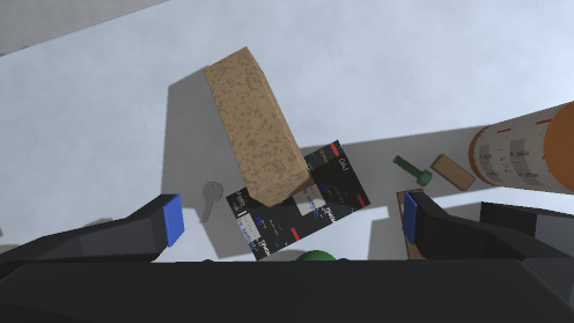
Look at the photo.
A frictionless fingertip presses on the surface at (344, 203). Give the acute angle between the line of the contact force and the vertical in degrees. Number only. 0
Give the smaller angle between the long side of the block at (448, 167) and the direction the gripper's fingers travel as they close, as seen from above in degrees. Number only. 38
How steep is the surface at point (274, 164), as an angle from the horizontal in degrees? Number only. 20
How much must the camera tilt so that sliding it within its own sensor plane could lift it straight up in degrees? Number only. 81
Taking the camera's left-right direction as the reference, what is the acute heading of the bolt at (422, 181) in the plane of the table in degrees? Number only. 35
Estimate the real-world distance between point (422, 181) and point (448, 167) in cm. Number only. 3
